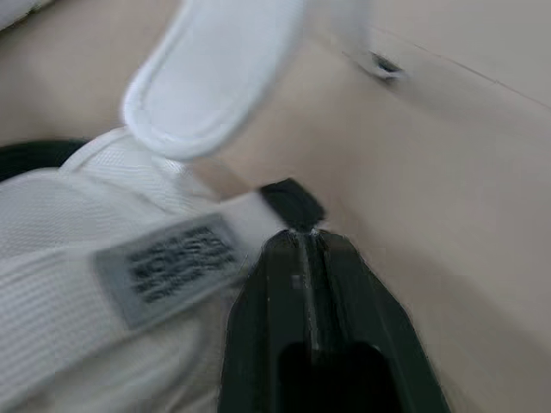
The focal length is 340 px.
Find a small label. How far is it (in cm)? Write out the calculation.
Pixel: (156, 274)
Opposite edges: (110, 294), (240, 244)
Size in pixels = sqrt((240 - 110)^2 + (294 - 244)^2) = 139 px
Real size ≈ 3.1 cm
Distance = focal length * real size / size in pixels = 340 * 3.1 / 139 = 7.6 cm
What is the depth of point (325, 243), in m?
0.080
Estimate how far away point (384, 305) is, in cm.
6.5
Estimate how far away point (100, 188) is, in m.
0.105
